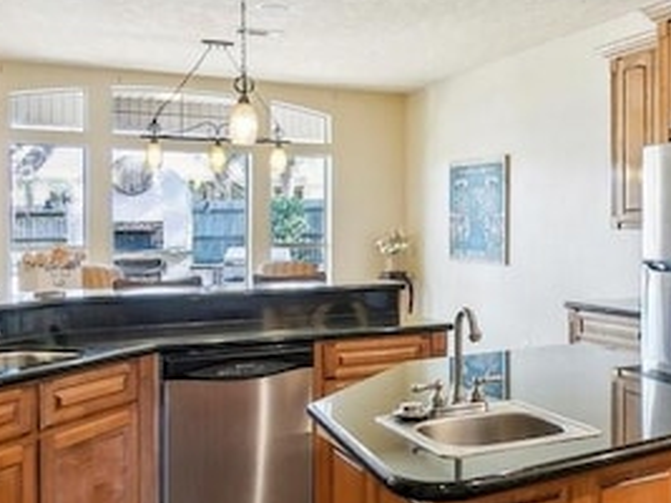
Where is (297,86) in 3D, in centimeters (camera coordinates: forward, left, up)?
(846, 32, 163)

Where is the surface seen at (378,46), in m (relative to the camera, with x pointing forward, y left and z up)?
(6.52, -0.35, 1.59)

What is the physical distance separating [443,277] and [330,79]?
85.1 inches

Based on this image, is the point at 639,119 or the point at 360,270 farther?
the point at 360,270

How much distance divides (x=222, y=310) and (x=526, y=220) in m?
3.01

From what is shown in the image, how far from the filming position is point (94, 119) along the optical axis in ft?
26.1

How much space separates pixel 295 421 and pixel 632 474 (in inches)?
82.9

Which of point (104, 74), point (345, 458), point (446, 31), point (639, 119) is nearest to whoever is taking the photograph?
point (345, 458)

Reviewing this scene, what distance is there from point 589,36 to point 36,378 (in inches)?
166

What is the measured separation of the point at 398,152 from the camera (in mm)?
8786

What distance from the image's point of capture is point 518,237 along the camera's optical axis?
647 cm

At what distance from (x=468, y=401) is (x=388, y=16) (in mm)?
3927

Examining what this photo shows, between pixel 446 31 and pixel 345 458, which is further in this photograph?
pixel 446 31

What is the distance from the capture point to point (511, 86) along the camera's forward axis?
21.7 feet

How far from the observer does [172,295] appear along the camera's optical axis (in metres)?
4.11

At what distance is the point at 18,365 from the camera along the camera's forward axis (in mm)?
3098

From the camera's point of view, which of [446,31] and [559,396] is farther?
[446,31]

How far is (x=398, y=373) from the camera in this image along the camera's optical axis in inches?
104

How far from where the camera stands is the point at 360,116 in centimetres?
867

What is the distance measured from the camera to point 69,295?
3946mm

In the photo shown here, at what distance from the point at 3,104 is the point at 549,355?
20.1 ft

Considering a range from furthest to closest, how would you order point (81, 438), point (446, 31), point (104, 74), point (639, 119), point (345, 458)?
1. point (104, 74)
2. point (446, 31)
3. point (639, 119)
4. point (81, 438)
5. point (345, 458)

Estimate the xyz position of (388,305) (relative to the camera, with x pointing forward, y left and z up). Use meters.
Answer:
(4.39, -0.29, -0.28)
